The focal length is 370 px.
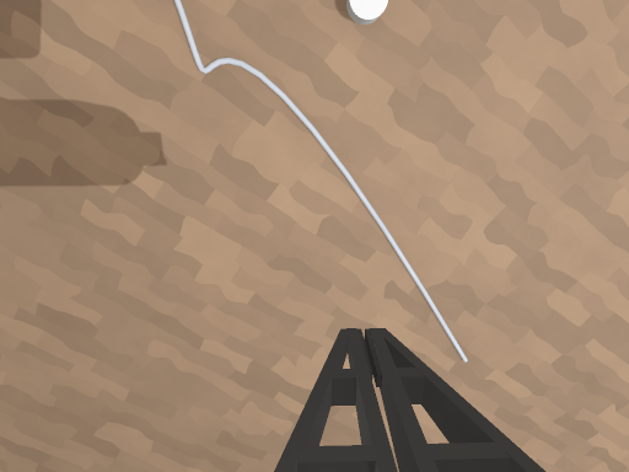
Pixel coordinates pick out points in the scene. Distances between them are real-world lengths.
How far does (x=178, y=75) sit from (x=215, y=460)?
1.335 ft

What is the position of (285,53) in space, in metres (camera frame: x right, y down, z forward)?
(-0.022, -0.140, 0.281)

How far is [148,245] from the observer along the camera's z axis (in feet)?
1.085

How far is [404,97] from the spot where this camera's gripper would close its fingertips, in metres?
0.242

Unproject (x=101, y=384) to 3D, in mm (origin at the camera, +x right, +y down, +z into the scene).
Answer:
(-222, 154, 381)

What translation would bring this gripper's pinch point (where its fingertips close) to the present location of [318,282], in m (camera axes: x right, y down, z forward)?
(-0.010, 0.015, 0.242)

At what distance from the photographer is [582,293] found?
0.361m

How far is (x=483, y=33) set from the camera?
0.281 meters

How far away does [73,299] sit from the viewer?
347mm

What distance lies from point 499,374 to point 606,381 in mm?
121

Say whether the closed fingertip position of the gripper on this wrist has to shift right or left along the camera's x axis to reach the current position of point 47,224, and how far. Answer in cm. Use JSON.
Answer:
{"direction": "left", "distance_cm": 24.8}

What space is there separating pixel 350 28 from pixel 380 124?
0.244 ft

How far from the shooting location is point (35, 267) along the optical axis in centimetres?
33.5

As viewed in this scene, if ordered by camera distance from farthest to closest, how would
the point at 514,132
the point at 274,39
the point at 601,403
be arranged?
1. the point at 601,403
2. the point at 514,132
3. the point at 274,39

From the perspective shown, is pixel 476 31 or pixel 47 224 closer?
pixel 476 31

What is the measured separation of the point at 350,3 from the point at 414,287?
24.4 cm

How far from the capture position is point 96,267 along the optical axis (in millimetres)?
337

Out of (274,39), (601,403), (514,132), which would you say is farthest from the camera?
(601,403)

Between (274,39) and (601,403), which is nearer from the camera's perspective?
(274,39)

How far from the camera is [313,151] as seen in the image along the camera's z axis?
12.09 inches

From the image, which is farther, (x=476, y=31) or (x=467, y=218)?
(x=467, y=218)

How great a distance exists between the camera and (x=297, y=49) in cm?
28.1

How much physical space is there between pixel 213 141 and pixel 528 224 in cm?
28.9

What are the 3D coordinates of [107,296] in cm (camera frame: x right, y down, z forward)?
(-19.6, 5.8, 34.7)

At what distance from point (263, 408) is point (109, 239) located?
0.236 meters

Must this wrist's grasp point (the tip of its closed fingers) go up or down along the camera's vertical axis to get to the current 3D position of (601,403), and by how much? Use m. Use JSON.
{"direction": "down", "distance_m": 0.159}

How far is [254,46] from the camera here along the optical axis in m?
0.279
